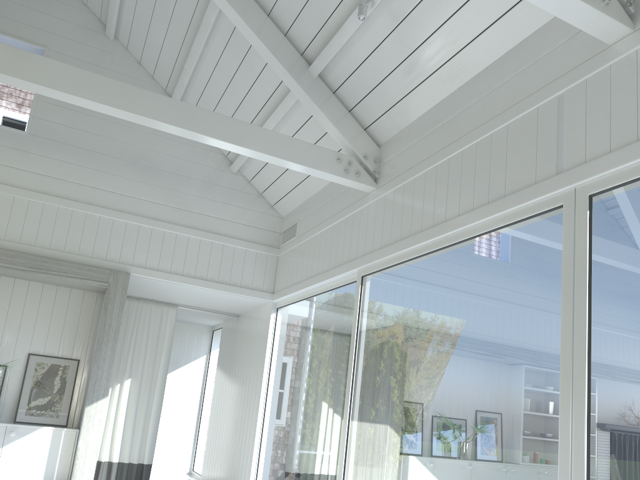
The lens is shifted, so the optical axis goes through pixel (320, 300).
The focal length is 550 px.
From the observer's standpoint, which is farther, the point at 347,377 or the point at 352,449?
the point at 347,377

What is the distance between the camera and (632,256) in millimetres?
2412

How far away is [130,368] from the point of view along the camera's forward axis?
7036mm

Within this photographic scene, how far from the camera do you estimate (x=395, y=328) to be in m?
4.05

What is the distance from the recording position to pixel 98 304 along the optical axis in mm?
6067

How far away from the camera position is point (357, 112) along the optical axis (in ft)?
15.1

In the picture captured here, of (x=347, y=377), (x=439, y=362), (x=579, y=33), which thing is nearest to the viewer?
(x=579, y=33)

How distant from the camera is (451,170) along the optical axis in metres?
3.71

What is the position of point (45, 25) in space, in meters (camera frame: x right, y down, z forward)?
(-2.93, -2.94, 5.89)

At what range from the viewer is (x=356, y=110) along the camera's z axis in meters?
4.61

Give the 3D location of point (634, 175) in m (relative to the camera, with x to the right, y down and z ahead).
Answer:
(1.40, -0.56, 2.46)

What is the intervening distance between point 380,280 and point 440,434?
1425mm

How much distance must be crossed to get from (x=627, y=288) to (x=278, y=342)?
4381mm

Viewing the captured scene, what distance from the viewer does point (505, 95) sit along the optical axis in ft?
10.9

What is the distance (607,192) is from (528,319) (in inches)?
28.7

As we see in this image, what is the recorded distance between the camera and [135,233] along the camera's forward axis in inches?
236

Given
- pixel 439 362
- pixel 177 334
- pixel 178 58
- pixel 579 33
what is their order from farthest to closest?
pixel 177 334 > pixel 178 58 > pixel 439 362 > pixel 579 33

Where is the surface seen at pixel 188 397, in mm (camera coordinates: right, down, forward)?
(-2159, 1597, 9040)

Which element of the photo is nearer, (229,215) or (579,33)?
(579,33)

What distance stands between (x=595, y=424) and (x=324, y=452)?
9.11 ft

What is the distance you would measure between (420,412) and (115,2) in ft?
16.5

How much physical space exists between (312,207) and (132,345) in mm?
3045
